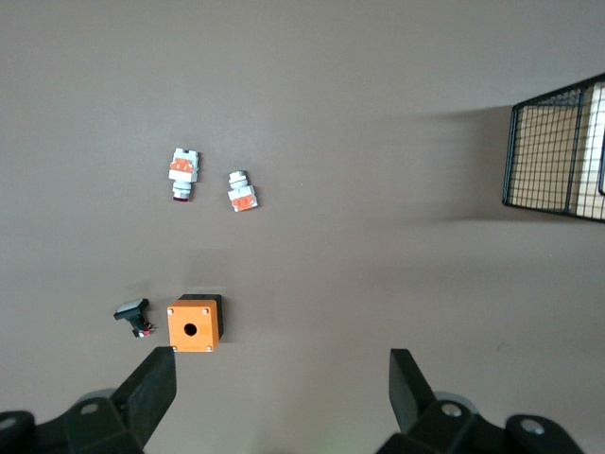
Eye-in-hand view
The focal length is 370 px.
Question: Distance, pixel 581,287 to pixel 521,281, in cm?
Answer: ~9.9 cm

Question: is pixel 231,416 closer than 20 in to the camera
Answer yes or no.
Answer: no

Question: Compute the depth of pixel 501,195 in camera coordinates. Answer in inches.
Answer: ~23.0 in

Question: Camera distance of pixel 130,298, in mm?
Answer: ~649 mm

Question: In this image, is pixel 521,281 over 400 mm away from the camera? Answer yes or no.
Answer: yes

